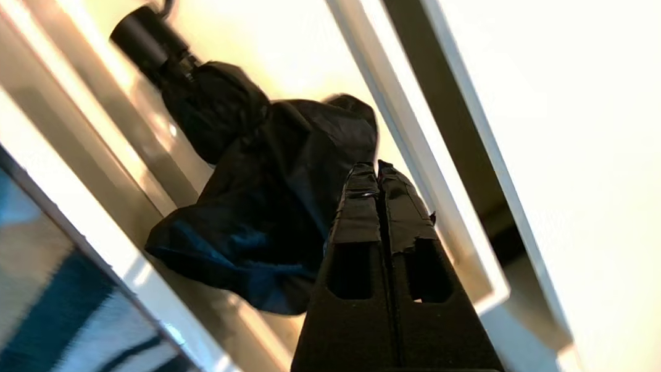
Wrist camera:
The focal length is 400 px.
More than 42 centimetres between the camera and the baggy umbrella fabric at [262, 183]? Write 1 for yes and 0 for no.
0
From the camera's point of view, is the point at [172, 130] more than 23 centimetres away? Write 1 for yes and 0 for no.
1
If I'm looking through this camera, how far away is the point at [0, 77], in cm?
20.6
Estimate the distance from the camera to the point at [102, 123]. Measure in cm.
27.1
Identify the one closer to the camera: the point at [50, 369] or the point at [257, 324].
point at [257, 324]
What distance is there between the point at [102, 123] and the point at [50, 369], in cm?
60.2
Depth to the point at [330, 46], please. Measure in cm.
32.2
